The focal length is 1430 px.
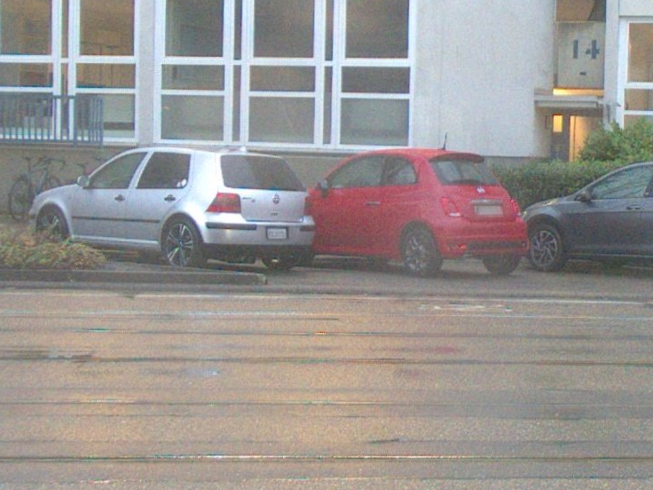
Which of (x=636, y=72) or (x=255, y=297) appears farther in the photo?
(x=636, y=72)

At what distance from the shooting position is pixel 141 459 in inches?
275

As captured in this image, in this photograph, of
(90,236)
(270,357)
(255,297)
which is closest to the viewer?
(270,357)

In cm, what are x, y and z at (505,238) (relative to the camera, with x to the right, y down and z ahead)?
(218, -8, 1732)

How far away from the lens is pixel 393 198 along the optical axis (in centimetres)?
1759

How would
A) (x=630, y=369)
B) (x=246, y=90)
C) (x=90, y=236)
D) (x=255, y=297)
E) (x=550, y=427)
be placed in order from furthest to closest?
(x=246, y=90) → (x=90, y=236) → (x=255, y=297) → (x=630, y=369) → (x=550, y=427)

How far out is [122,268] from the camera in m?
16.6

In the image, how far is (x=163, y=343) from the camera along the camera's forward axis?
10.9m

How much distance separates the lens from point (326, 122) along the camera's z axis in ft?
84.9

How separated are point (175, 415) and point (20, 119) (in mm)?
19176

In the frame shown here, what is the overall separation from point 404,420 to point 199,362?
2525 mm

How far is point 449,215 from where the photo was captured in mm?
16974

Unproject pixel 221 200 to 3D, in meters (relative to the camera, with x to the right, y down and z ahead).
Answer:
(-1.19, -0.49, 16.57)

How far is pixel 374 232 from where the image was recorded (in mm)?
17752

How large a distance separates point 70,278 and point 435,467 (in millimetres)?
9226

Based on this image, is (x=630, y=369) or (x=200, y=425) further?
(x=630, y=369)

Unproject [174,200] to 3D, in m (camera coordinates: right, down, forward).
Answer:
(-1.77, -0.51, 17.09)

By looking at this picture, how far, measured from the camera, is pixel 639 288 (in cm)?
1610

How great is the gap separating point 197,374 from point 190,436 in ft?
6.13

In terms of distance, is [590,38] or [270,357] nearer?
[270,357]

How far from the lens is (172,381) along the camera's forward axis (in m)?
9.01

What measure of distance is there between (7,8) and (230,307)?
66.7 feet

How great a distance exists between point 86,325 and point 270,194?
5176 mm
